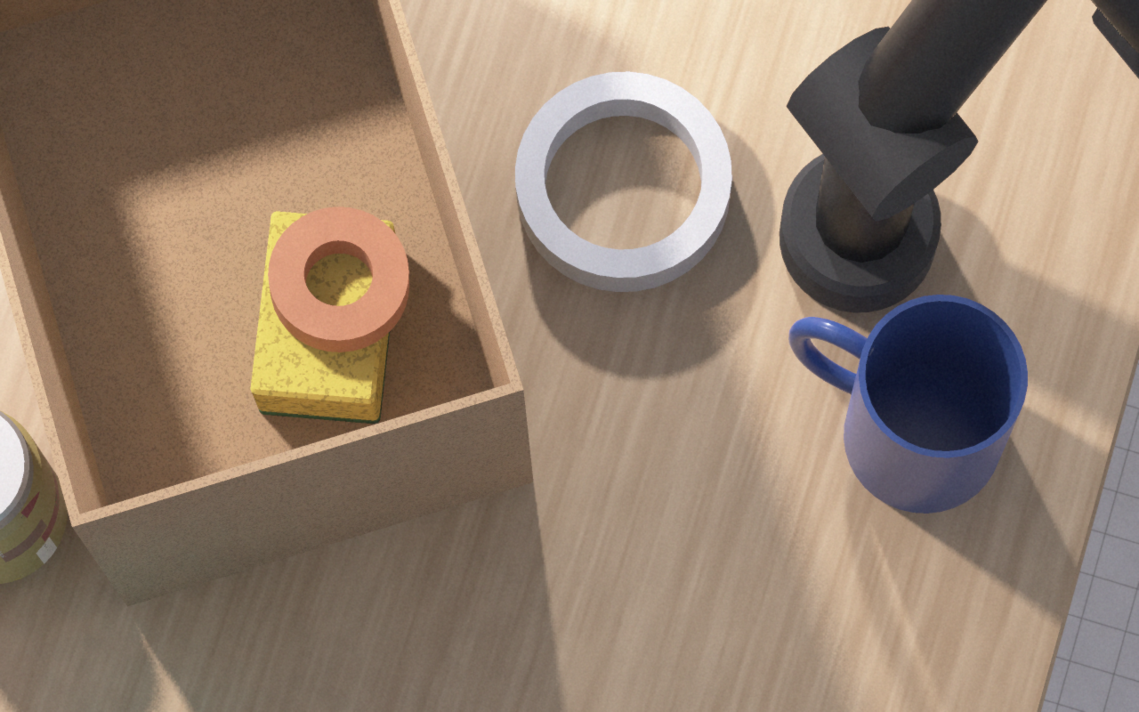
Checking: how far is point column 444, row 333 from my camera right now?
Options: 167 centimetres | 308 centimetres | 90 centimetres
167 centimetres
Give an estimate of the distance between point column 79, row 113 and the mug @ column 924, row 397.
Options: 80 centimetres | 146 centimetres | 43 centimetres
43 centimetres
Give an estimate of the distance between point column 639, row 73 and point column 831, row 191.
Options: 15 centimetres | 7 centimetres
15 centimetres
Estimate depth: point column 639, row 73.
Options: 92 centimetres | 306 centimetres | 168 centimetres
168 centimetres
